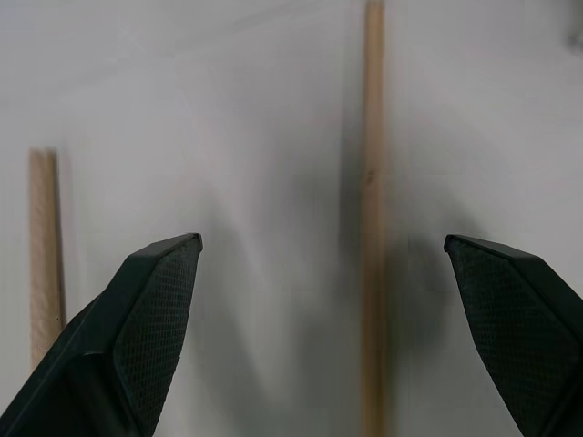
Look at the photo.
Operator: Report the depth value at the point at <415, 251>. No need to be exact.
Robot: ~11 centimetres.
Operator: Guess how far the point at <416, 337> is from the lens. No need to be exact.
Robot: ~10 centimetres.
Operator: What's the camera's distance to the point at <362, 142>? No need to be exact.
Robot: ~13 centimetres.
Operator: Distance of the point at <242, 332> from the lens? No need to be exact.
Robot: ~11 centimetres.
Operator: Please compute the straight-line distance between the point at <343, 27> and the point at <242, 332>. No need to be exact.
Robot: ~13 centimetres.
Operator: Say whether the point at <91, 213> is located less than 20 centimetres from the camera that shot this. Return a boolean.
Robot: True
